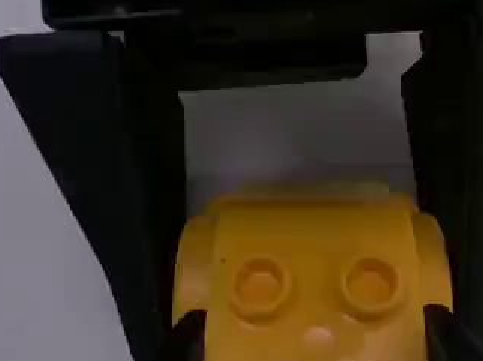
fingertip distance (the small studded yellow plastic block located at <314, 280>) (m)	0.013
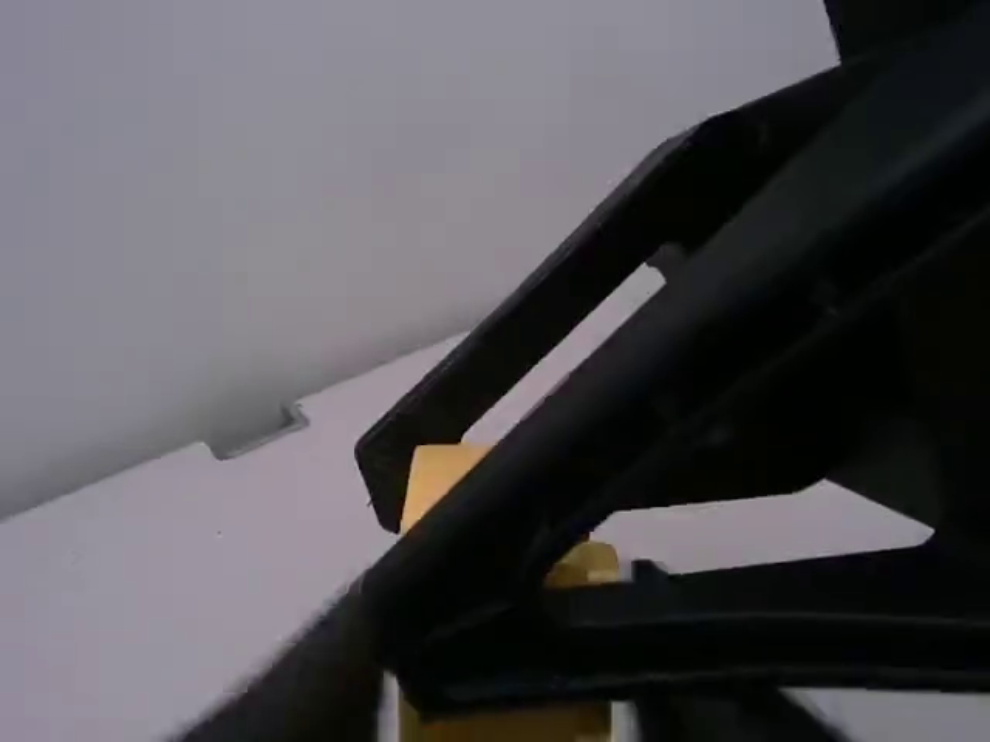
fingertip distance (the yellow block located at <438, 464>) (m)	0.028
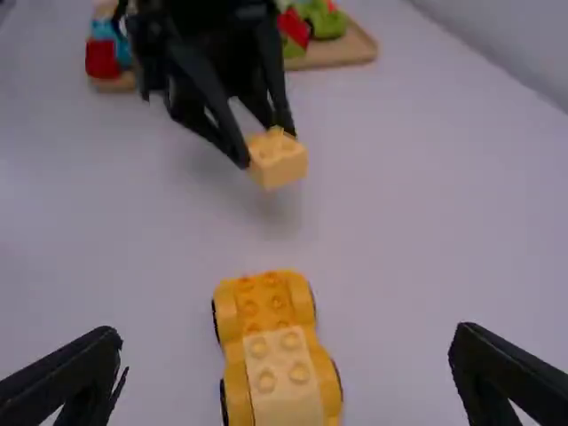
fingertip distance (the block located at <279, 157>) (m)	0.129
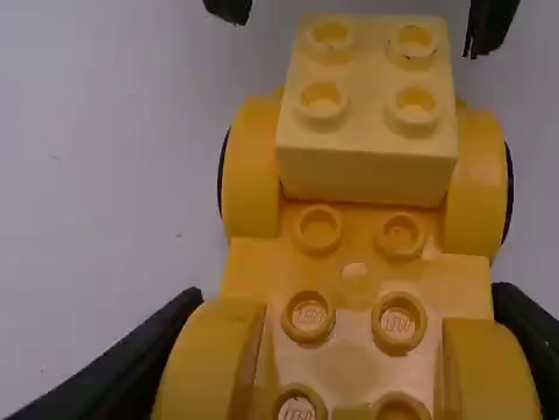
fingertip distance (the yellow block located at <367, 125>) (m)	0.041
